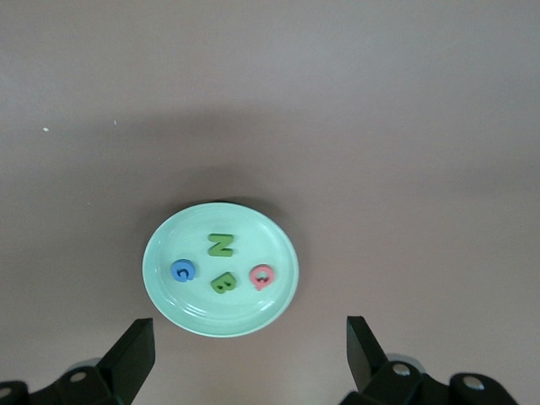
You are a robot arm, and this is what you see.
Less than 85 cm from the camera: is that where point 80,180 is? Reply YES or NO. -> YES
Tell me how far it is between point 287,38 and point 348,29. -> 6.7 cm
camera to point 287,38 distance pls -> 35.6 cm
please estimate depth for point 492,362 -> 51.9 cm
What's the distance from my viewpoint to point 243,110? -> 37.9 cm
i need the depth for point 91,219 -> 41.6 cm
